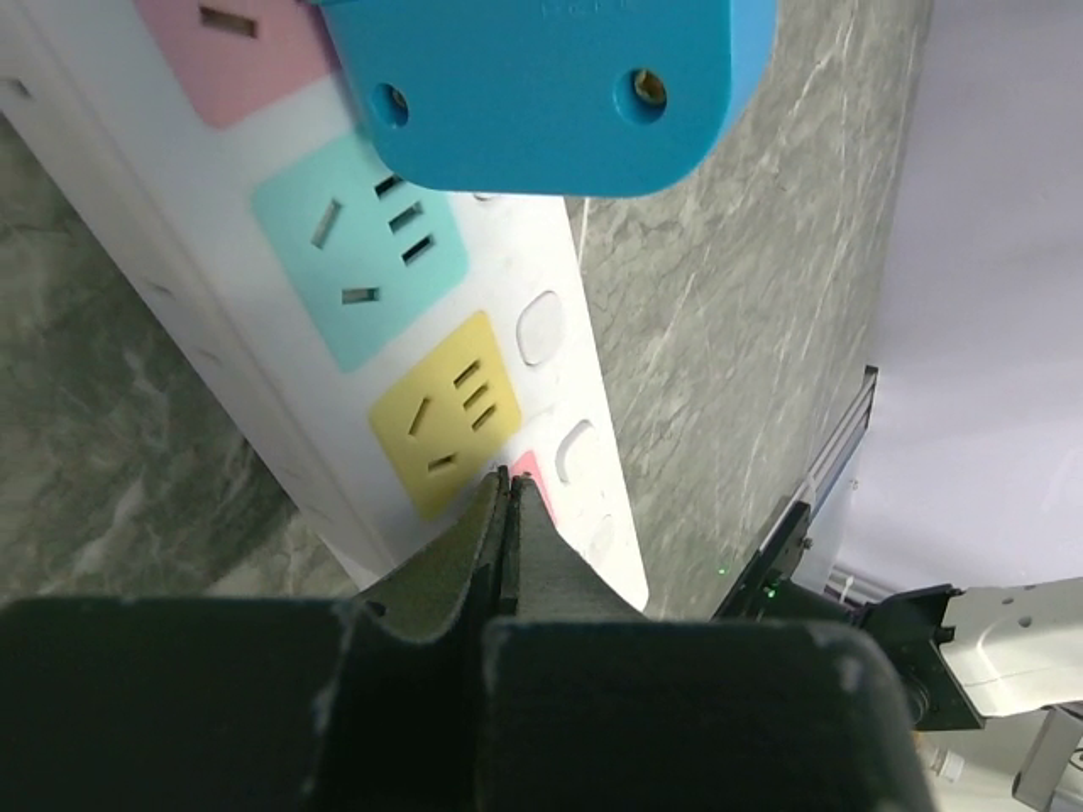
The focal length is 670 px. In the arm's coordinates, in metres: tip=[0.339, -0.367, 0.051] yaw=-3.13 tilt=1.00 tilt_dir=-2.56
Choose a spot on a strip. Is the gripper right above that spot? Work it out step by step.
Strip: at (559, 339)
Going straight down, the gripper lands at: (403, 444)
Offset right in the picture ≈ 0.023 m
Offset up in the picture ≈ 0.029 m
Picture right, in the arm's axes = (cos(yaw), sin(yaw)) = (cos(-3.13), sin(-3.13)) = (-1.000, -0.012)
Picture up, in the arm's axes = (-sin(yaw), cos(yaw)) = (0.012, -1.000)
Move = offset right · picture right + offset up · picture up = 0.023 · (-1.000, -0.012) + 0.029 · (0.012, -1.000) = (-0.023, -0.029) m
Goal = tip + move = (0.339, -0.367) + (-0.023, -0.029) = (0.316, -0.396) m
Length of the move = √((-0.023)² + (-0.029)²) = 0.037 m
Lined up (within 0.02 m)? 0.037 ≥ 0.02, so no
